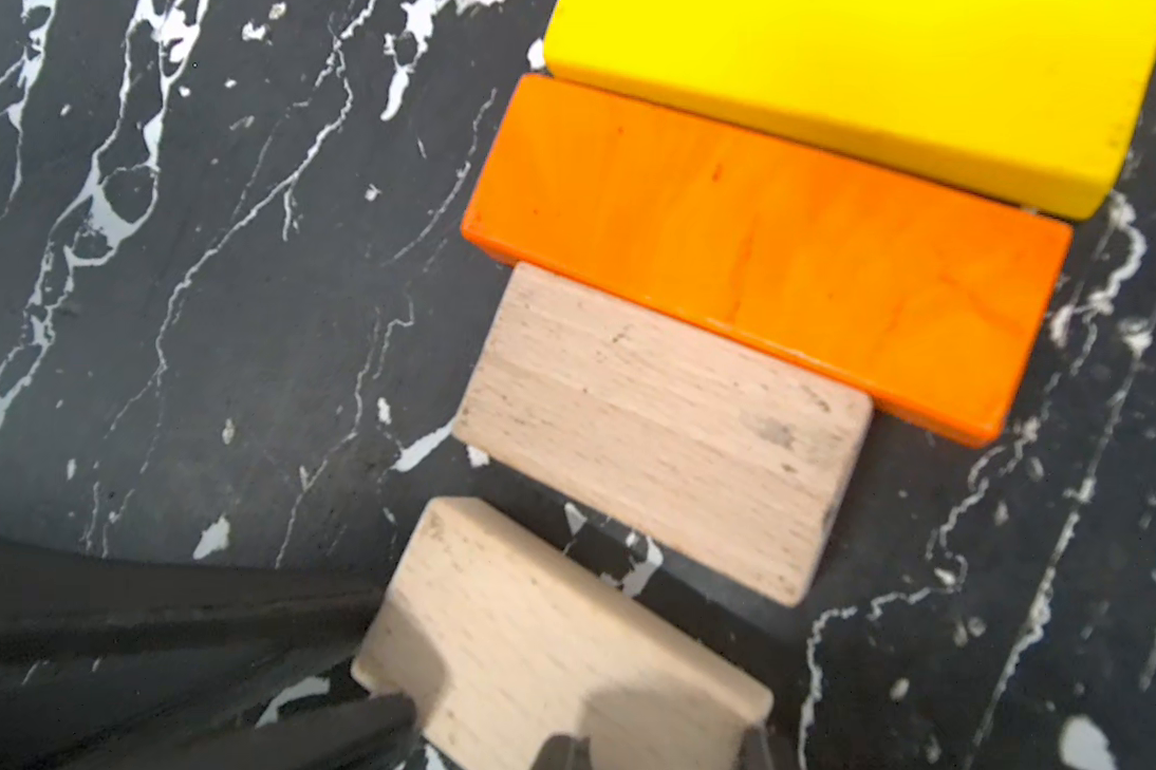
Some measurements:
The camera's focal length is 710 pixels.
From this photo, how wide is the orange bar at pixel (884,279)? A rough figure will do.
28 mm.
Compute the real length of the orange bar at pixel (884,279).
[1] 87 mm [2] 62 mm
1
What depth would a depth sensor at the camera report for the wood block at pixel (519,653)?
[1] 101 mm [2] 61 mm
1
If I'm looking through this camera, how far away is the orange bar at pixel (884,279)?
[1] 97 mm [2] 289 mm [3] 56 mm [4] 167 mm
1
